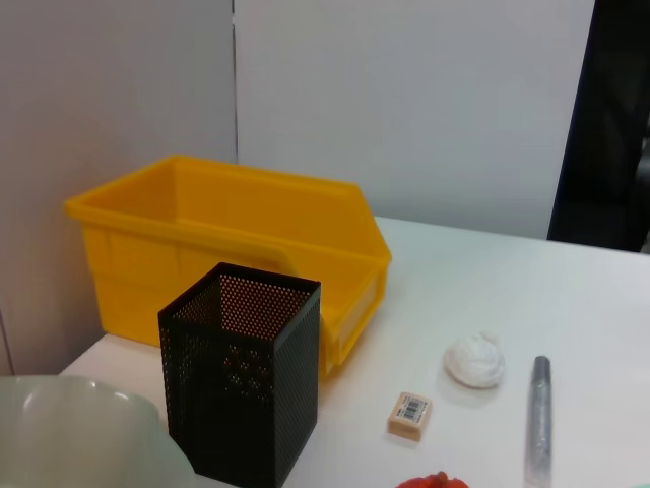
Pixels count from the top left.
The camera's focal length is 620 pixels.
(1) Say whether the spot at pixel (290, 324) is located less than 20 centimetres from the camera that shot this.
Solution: no
